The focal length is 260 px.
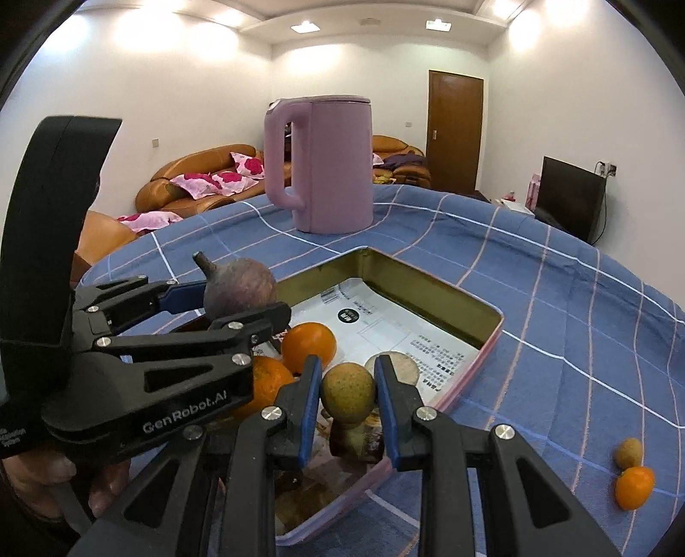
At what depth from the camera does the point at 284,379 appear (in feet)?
0.470

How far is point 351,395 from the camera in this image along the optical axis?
101mm

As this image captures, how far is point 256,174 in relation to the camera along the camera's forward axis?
8.952ft

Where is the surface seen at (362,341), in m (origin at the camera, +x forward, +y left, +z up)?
(0.212, -0.014, -0.038)

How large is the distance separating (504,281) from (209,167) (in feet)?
9.805

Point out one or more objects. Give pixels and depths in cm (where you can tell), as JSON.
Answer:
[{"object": "tall pink kettle", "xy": [319, 165], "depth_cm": 34.1}, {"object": "small orange", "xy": [635, 487]}, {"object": "loose longan", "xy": [628, 453]}, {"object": "printed paper", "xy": [411, 339], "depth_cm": 21.2}, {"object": "small tan longan", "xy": [348, 392], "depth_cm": 10.2}]

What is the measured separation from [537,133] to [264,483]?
115.11 inches

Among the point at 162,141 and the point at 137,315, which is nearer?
the point at 137,315

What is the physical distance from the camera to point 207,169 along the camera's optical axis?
233.3 centimetres

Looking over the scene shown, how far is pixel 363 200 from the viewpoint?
0.395 m

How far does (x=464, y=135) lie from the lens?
3.290 metres

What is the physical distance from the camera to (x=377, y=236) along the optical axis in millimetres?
385

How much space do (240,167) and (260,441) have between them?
3.089 m

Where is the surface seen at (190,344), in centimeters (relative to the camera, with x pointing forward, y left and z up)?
(9.0, 6.1, -2.0)

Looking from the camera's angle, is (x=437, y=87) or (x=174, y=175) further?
(x=437, y=87)

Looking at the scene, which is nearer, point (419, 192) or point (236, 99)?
point (419, 192)

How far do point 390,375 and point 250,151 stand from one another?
372.4 cm

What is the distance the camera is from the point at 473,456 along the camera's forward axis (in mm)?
61
